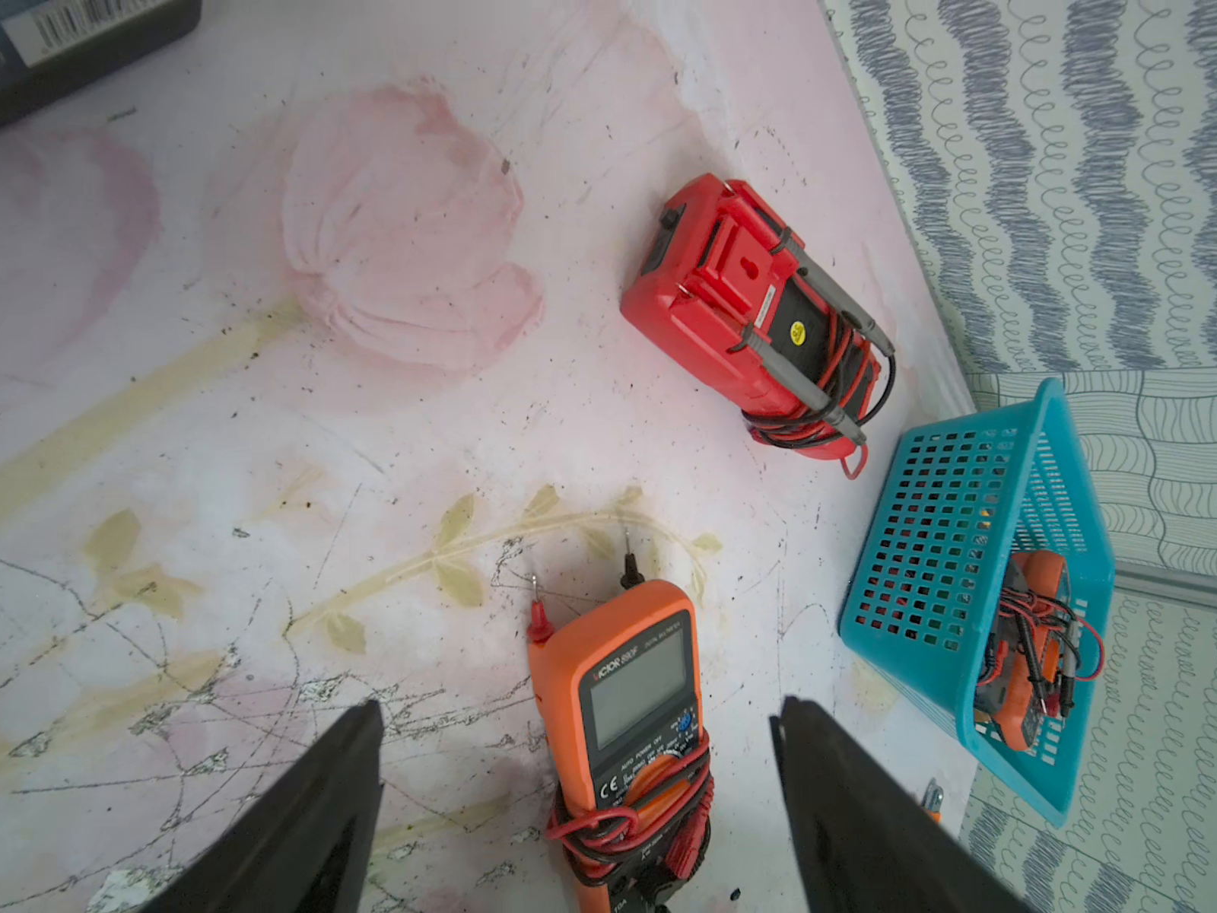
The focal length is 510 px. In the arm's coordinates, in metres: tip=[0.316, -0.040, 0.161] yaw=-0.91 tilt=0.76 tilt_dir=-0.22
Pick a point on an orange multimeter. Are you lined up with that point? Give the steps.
Orange multimeter: pixel (638, 695)
Spot straight below the gripper: (376, 569)
Offset right in the picture ≈ 0.103 m
Offset up in the picture ≈ -0.060 m
Picture right, in the arm's axes = (cos(yaw), sin(yaw)) = (cos(-0.91), sin(-0.91)) = (0.614, -0.790)
Picture up, in the arm's axes = (-sin(yaw), cos(yaw)) = (0.790, 0.614)
Move = offset right × picture right + offset up × picture up = 0.103 × (0.614, -0.790) + (-0.060) × (0.790, 0.614) = (0.016, -0.118) m
Goal = tip + move = (0.316, -0.040) + (0.016, -0.118) = (0.332, -0.158) m
Distance to move = √(0.016² + (-0.118)²) = 0.119 m
Lined up (within 0.02 m)? 0.119 ≥ 0.02, so no
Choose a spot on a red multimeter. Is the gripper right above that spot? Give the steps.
Red multimeter: pixel (748, 316)
Spot straight below the gripper: (376, 569)
Offset right in the picture ≈ 0.173 m
Offset up in the picture ≈ 0.110 m
Picture right, in the arm's axes = (cos(yaw), sin(yaw)) = (cos(-0.91), sin(-0.91)) = (0.614, -0.790)
Picture up, in the arm's axes = (-sin(yaw), cos(yaw)) = (0.790, 0.614)
Move = offset right × picture right + offset up × picture up = 0.173 × (0.614, -0.790) + 0.110 × (0.790, 0.614) = (0.193, -0.069) m
Goal = tip + move = (0.316, -0.040) + (0.193, -0.069) = (0.509, -0.109) m
Distance to move = √(0.193² + (-0.069)²) = 0.205 m
Lined up (within 0.02 m)? 0.205 ≥ 0.02, so no
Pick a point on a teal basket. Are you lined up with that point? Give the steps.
Teal basket: pixel (945, 553)
Spot straight below the gripper: (376, 569)
Offset right in the picture ≈ 0.388 m
Offset up in the picture ≈ -0.031 m (as if seen from straight overhead; perspective puts the point's pixel above the landing spot)
Picture right, in the arm's axes = (cos(yaw), sin(yaw)) = (cos(-0.91), sin(-0.91)) = (0.614, -0.790)
Picture up, in the arm's axes = (-sin(yaw), cos(yaw)) = (0.790, 0.614)
Move = offset right × picture right + offset up × picture up = 0.388 × (0.614, -0.790) + (-0.031) × (0.790, 0.614) = (0.214, -0.326) m
Goal = tip + move = (0.316, -0.040) + (0.214, -0.326) = (0.530, -0.366) m
Distance to move = √(0.214² + (-0.326)²) = 0.390 m
Lined up (within 0.02 m)? 0.390 ≥ 0.02, so no
